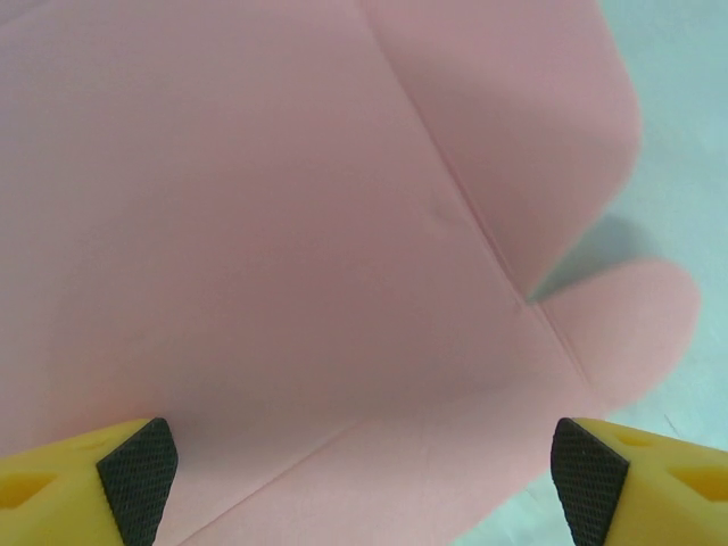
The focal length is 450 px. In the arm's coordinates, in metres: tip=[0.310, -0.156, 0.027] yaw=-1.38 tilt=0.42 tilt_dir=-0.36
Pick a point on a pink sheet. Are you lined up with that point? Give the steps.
Pink sheet: pixel (287, 215)
Spot straight below the gripper: (350, 421)
Gap right in the image ≈ -0.014 m
Gap up in the image ≈ 0.048 m
Image right, in the arm's axes = (cos(yaw), sin(yaw)) = (cos(-1.38), sin(-1.38)) = (0.190, -0.982)
Image up, in the arm's axes = (-sin(yaw), cos(yaw)) = (0.982, 0.190)
Move = gap right · image right + gap up · image up = -0.014 · (0.190, -0.982) + 0.048 · (0.982, 0.190) = (0.044, 0.023) m
Goal = tip + move = (0.310, -0.156) + (0.044, 0.023) = (0.354, -0.133) m
Length of the move = √(0.044² + 0.023²) = 0.050 m
Lined up (within 0.02 m)? 0.050 ≥ 0.02, so no
